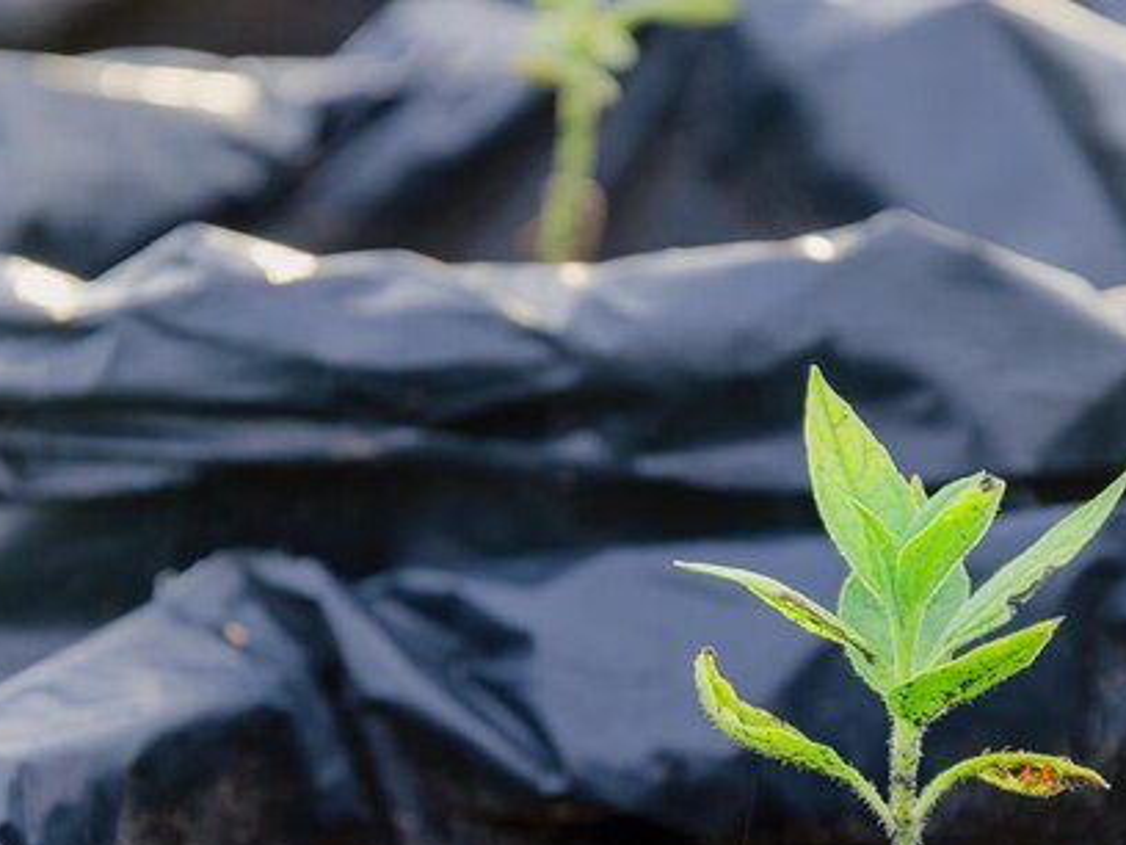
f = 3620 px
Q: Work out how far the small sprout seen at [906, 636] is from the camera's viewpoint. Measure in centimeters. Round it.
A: 57 cm
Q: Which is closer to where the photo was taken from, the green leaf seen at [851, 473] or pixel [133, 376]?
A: the green leaf seen at [851, 473]
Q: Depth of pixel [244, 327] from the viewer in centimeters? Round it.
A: 76 cm
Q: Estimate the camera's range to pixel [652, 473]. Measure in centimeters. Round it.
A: 76 cm
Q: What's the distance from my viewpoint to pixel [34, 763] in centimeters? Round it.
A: 68 cm
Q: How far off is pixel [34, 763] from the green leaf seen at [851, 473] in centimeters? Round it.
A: 19 cm
